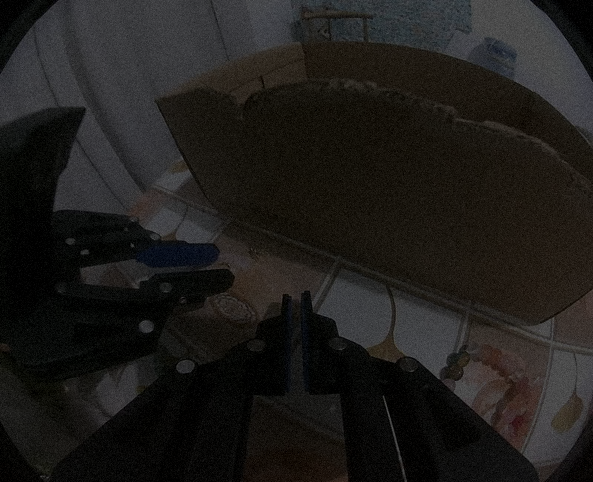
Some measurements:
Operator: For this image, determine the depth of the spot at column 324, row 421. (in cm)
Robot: 9.4 centimetres.
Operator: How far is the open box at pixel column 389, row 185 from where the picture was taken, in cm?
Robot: 8.4 centimetres.
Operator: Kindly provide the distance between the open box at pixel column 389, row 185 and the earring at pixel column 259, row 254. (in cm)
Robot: 10.6 centimetres.
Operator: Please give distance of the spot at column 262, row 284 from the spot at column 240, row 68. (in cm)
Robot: 18.3 centimetres.
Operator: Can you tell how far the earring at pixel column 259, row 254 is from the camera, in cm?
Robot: 16.3 centimetres.
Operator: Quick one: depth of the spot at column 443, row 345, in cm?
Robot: 10.4 centimetres.
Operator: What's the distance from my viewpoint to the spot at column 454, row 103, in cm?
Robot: 17.6 centimetres.
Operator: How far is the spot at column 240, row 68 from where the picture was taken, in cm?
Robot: 15.2 centimetres.
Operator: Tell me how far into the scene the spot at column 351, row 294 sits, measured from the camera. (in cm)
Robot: 13.5 centimetres.
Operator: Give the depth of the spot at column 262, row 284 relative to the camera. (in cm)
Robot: 14.9 centimetres.
